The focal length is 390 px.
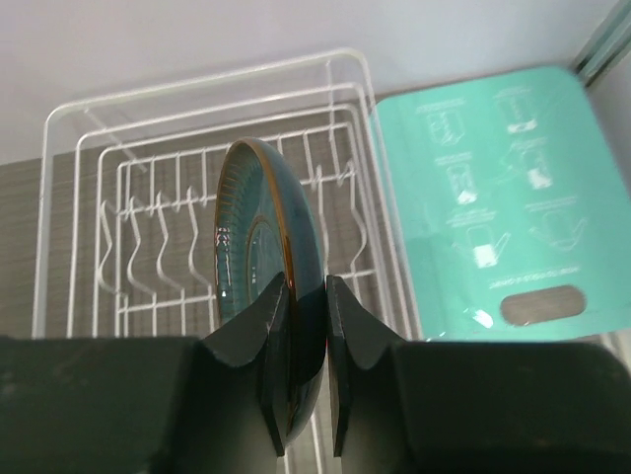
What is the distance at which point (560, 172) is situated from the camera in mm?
417

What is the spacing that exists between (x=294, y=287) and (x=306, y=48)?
32.8 cm

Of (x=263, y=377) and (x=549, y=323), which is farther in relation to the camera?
(x=549, y=323)

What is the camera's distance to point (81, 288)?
1.436ft

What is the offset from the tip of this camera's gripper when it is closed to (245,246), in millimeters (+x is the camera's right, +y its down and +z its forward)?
(-39, -12, 74)

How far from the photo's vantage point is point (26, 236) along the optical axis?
0.462 meters

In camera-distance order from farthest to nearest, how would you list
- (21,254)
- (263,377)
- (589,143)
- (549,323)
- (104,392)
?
(21,254) > (589,143) > (549,323) > (263,377) > (104,392)

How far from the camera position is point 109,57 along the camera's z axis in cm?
35.4

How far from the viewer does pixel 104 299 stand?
17.02 inches

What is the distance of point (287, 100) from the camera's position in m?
0.451

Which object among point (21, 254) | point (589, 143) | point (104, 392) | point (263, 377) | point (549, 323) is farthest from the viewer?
point (21, 254)

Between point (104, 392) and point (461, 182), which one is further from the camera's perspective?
point (461, 182)

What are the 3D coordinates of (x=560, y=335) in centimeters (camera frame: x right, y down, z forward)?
(23.8, 9.6, 37.4)

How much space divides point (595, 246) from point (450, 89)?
0.234 metres

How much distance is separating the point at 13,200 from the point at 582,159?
2.208 feet

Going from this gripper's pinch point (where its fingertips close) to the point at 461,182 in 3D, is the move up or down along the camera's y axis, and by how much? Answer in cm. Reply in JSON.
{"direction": "up", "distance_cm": 7.8}

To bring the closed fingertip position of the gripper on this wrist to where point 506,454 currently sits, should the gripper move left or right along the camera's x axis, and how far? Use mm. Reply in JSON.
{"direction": "right", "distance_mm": 17}

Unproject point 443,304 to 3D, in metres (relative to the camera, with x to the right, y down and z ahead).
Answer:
(0.128, 0.069, 0.392)

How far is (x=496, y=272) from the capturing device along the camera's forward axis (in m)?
0.395

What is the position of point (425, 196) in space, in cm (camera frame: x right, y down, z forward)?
(11.9, -4.4, 42.4)

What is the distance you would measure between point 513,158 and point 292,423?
406 mm

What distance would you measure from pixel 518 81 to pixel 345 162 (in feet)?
0.741

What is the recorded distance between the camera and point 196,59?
371 millimetres

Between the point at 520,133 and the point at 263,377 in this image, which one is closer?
the point at 263,377

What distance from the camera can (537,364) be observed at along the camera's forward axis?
0.107 ft

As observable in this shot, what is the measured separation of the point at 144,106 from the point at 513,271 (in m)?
0.432

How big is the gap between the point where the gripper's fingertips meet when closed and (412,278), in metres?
0.274
